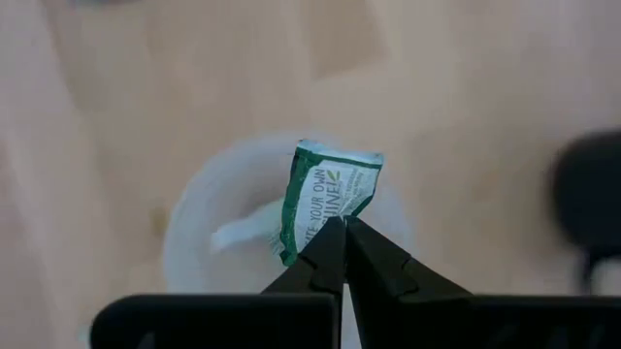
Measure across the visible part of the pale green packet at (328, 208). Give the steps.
True size ≈ 2.6 cm
Endpoints: (285, 197), (355, 215)
Apparent size = √((355 − 285)² + (215 − 197)²) = 72 px
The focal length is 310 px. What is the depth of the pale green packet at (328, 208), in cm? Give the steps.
Depth = focal length × true size / apparent size = 310 × 2.6 / 72 = 11.2 cm
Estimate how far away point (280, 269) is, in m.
0.190
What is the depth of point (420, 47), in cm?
20.2
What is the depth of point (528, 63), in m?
0.209
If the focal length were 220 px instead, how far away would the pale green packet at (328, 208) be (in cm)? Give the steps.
Depth = focal length × true size / apparent size = 220 × 2.6 / 72 = 7.9 cm
